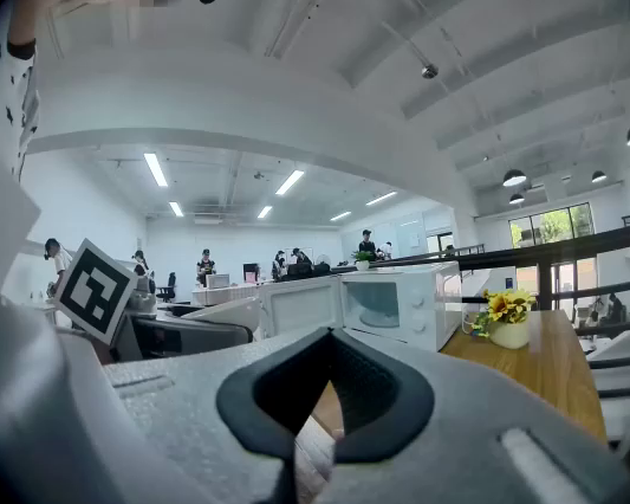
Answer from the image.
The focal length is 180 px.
Input: How far off is the spot at (359, 157) from whoever took this picture?
Output: 197 cm
Input: I'm checking: the spot at (416, 221) further than 710 cm from the camera?
Output: No
Input: Out of the spot at (400, 202) and the spot at (372, 312), which one is the farther away?
Output: The spot at (400, 202)
Input: How far away does the spot at (415, 230) sit from the point where this was shot?
Output: 458 cm
Input: Where along the depth axis is the spot at (459, 168), counting from the camera?
Output: 349 cm
Input: Estimate depth: the spot at (489, 210).
Output: 388 cm
Input: What is the distance between the spot at (415, 230) and the spot at (416, 221), measured point to point?
Output: 25 cm
